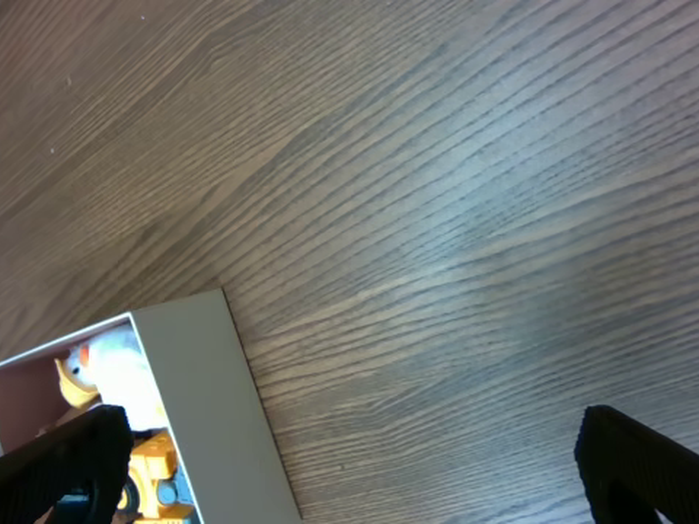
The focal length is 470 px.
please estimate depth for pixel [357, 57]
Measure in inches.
It's 12.1 in away.
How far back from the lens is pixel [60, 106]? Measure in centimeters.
Its depth is about 41.1 cm.
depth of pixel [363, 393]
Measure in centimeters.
Roughly 33.2 cm from the viewpoint.
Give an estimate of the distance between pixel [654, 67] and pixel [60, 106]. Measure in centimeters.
Around 44.9 cm, point to point.
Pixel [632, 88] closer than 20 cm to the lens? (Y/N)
N
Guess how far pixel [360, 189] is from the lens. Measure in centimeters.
Close to 31.7 cm.
